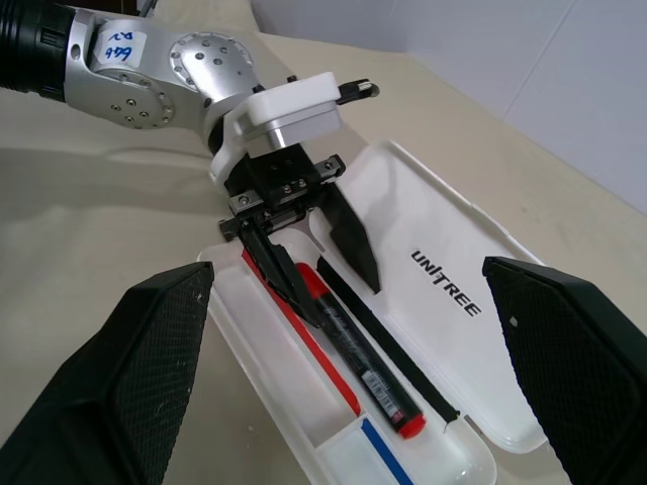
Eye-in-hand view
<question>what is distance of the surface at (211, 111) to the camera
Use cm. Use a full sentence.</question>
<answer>In this image, the depth of the surface at (211, 111) is roughly 24.9 cm.</answer>
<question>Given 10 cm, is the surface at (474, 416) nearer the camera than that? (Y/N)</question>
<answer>N</answer>
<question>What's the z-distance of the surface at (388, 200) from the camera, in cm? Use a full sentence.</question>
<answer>The distance from the camera to the surface at (388, 200) is 28.9 cm.</answer>
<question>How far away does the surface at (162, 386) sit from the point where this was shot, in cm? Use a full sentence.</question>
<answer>In this image, the depth of the surface at (162, 386) is roughly 7.1 cm.</answer>
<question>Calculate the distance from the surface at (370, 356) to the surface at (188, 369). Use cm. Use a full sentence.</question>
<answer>Measured point to point, the surface at (370, 356) and the surface at (188, 369) are 18.1 cm apart.</answer>
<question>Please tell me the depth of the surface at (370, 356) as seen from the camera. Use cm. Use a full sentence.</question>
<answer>Measured from the camera, the surface at (370, 356) is 25.0 cm away.</answer>
